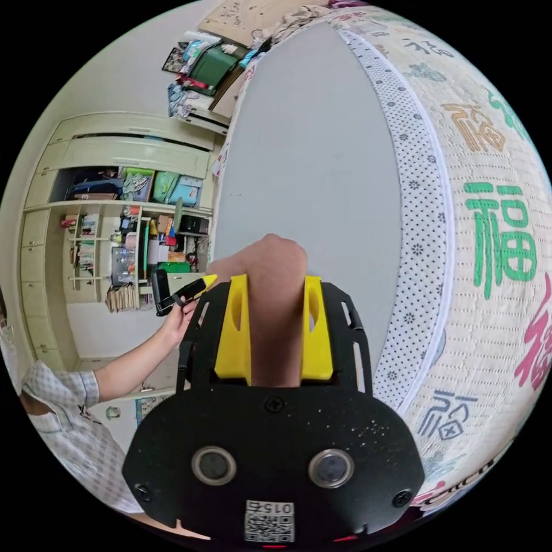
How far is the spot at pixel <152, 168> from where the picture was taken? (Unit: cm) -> Estimated at 128.3 centimetres.
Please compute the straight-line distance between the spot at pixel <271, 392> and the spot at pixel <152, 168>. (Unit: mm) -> Looks like 2365 millimetres.
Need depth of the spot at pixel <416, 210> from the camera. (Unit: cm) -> That's 11.5 centimetres.
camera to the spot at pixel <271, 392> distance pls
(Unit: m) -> Maybe 0.048 metres.
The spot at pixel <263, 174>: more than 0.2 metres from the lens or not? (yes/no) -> yes
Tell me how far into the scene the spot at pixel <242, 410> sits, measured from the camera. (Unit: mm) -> Approximately 42 millimetres.
